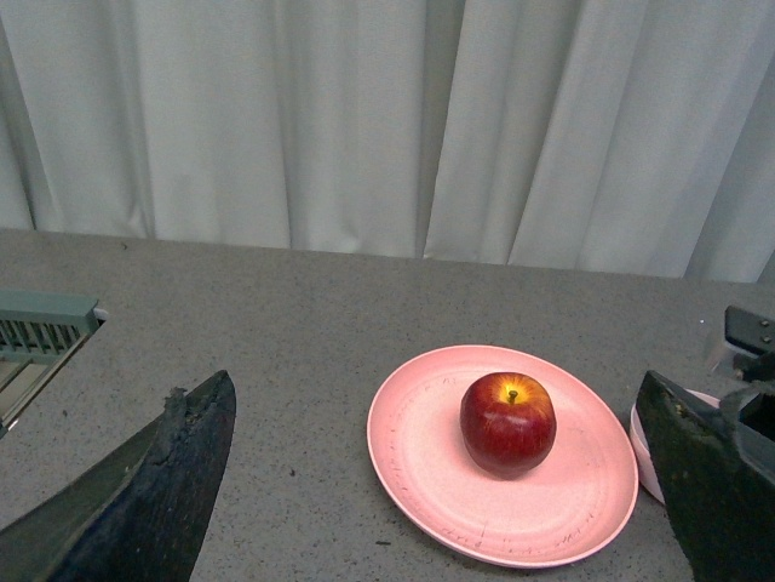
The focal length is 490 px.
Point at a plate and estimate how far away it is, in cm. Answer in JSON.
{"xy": [547, 518], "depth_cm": 37.4}
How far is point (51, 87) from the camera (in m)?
0.604
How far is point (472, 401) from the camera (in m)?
0.389
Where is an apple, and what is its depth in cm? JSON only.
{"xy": [506, 411], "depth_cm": 37.2}
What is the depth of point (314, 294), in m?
0.627
